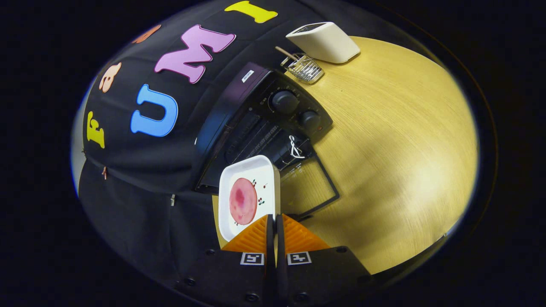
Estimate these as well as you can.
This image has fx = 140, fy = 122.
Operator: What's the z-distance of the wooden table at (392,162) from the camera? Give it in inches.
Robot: 6.7
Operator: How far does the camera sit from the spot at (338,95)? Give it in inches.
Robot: 11.6
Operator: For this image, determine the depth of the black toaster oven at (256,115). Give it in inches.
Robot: 7.7
